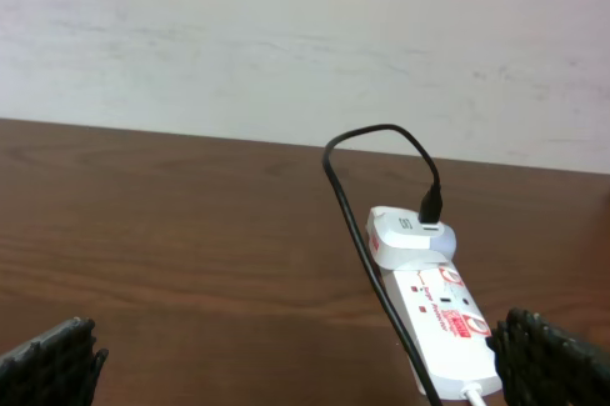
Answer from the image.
Give the along-axis distance from the fingertip plane to the white adapter @ (x=411, y=246). approx. 22.5 centimetres
